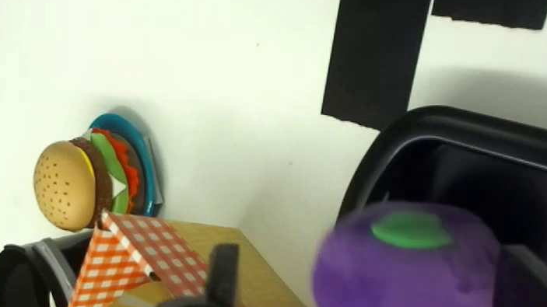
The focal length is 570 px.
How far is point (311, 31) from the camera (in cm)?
30.8
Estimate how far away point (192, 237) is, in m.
0.33
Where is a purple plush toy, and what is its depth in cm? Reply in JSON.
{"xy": [405, 266], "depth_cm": 20.1}
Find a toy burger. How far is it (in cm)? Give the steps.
Position in the image: (94, 171)
Endpoints: (34, 185), (152, 160)
Size in the image = sqrt((152 - 34)^2 + (185 - 160)^2) = 121 px
True size ≈ 8.4 cm
Distance = focal length * true size / size in the image = 570 * 8.4 / 121 = 39.6 cm
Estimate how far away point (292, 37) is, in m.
0.32
